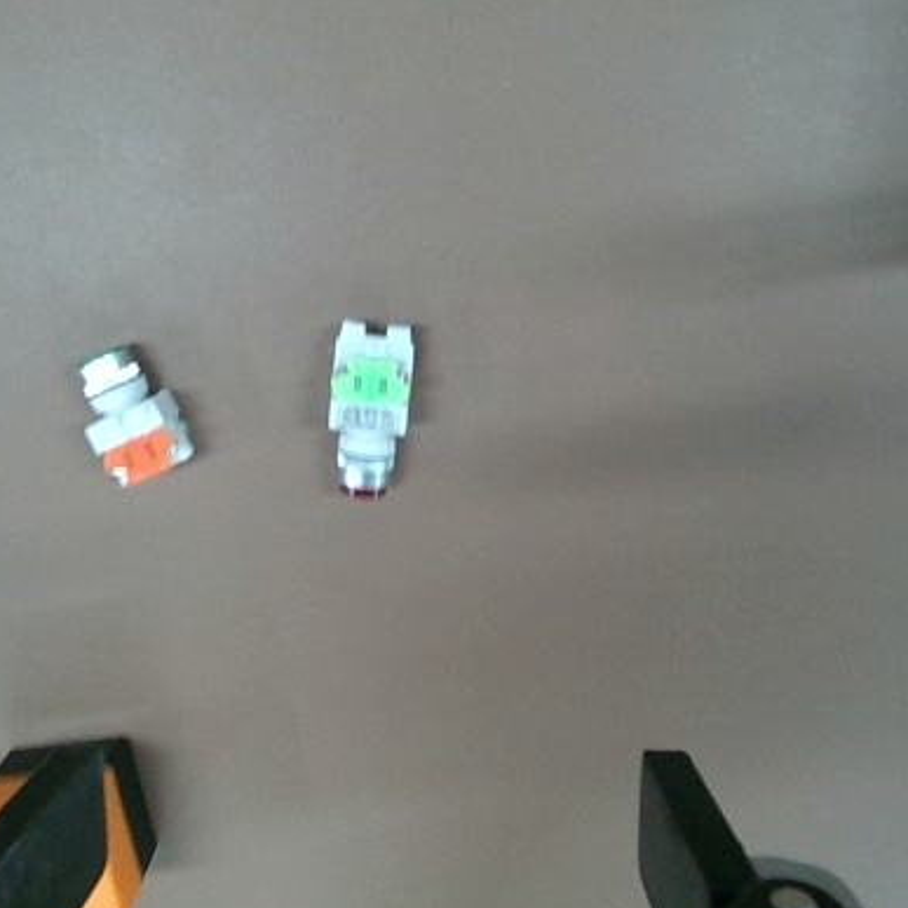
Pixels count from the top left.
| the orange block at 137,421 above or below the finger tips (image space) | above |
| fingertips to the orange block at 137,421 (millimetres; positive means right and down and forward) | [-128, -56, 271] |
